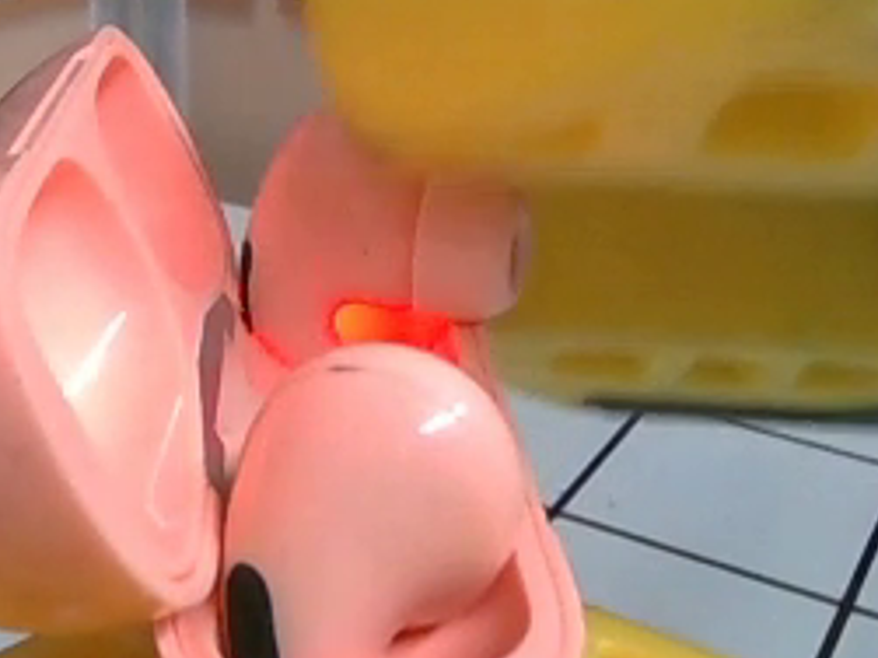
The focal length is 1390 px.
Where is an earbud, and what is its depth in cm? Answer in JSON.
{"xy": [379, 502], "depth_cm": 6.7}
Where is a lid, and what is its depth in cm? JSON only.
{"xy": [29, 348], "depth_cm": 5.9}
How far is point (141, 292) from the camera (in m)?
0.081
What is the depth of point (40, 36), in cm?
80.6
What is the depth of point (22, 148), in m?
0.075
